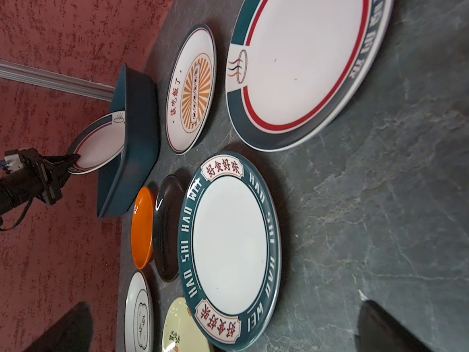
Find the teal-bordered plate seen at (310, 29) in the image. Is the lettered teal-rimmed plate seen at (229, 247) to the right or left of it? left
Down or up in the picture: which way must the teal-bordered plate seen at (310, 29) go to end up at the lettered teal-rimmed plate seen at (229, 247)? down
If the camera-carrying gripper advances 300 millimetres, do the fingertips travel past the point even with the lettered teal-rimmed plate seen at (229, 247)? yes
